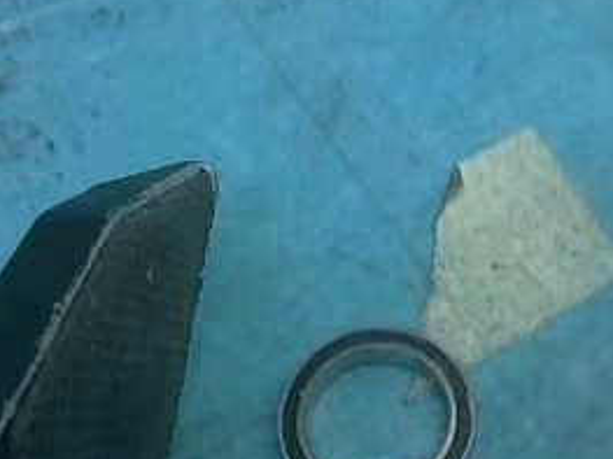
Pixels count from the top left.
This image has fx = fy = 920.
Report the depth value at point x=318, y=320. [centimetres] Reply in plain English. Point x=318, y=320 has a depth from the camera of 10.8 centimetres.
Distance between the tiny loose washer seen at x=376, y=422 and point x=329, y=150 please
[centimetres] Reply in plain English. distance from the tiny loose washer seen at x=376, y=422 to point x=329, y=150 is roughly 3.8 centimetres
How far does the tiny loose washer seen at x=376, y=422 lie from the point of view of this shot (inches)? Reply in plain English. In this image, the depth of the tiny loose washer seen at x=376, y=422 is roughly 4.0 inches.
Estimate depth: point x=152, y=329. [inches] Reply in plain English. In camera coordinates, point x=152, y=329 has a depth of 3.6 inches.
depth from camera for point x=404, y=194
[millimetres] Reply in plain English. Seen from the camera, point x=404, y=194 lies at a depth of 116 millimetres.
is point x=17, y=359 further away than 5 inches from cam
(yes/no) No
